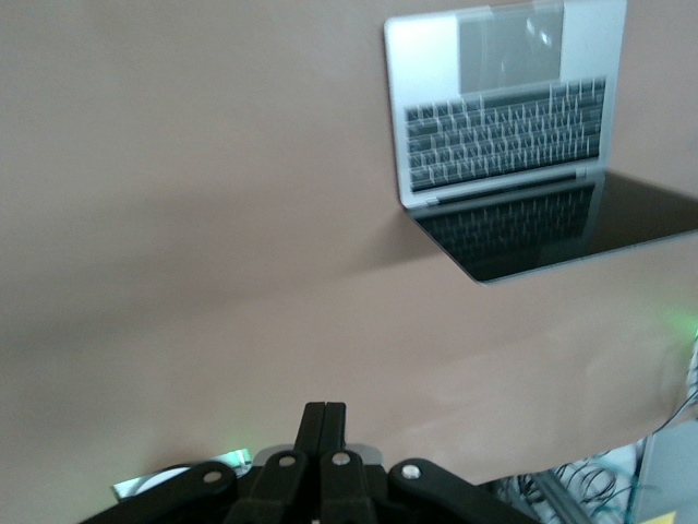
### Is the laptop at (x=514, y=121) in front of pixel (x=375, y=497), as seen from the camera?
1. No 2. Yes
1

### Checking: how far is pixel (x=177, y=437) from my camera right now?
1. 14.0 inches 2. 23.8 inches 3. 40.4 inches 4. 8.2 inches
2

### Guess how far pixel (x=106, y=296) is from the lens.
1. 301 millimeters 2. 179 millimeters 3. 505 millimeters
3

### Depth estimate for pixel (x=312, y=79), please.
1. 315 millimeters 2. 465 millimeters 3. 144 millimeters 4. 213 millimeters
2

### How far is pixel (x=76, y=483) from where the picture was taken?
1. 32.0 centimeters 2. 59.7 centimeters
2

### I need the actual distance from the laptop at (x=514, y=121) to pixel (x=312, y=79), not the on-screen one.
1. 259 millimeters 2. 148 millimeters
1

